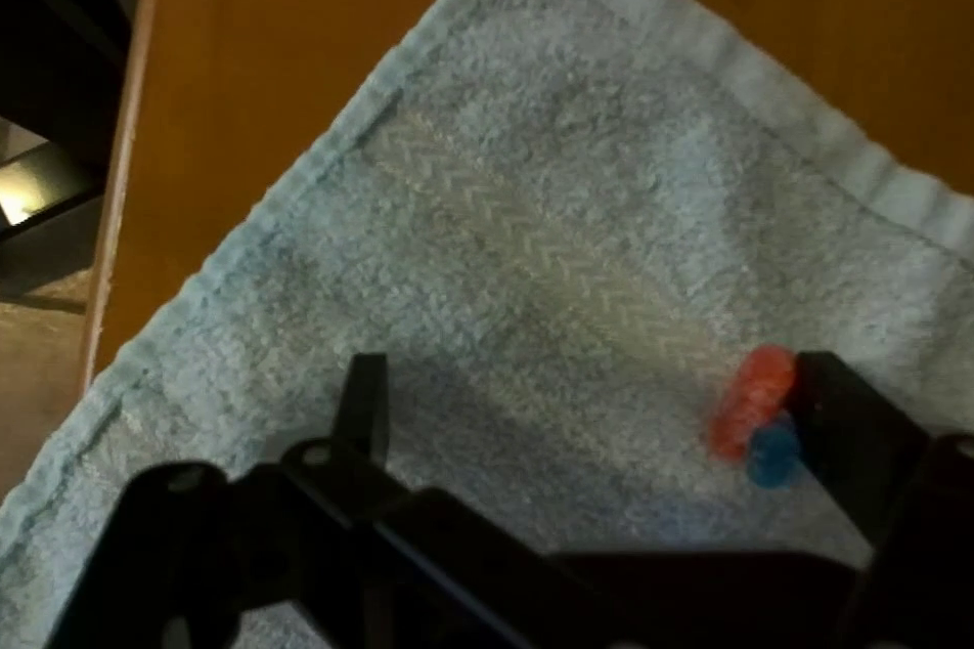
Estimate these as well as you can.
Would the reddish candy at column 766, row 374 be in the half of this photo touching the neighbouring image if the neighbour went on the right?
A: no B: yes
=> B: yes
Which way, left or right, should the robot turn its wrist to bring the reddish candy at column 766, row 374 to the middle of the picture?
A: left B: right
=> B: right
